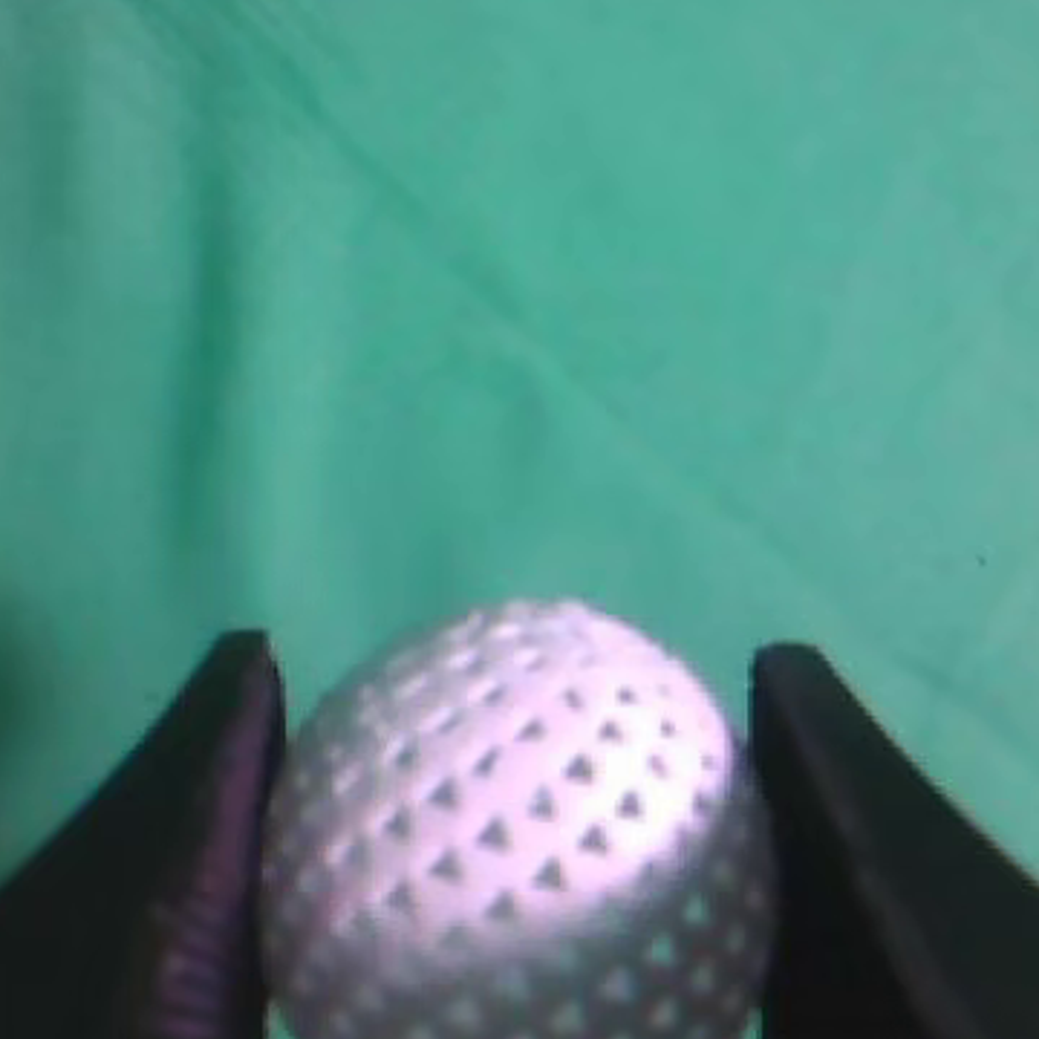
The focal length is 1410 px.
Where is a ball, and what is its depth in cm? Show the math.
Pixel: (523, 881)
Opposite edges: (266, 838), (769, 838)
Apparent size = 769 − 266 = 503 px
Actual size ≈ 3.5 cm
Depth = focal length × actual size ÷ apparent size = 1410 × 3.5 ÷ 503 = 9.8 cm
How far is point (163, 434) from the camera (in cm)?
27.9
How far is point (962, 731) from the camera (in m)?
0.255
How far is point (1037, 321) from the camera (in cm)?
27.0
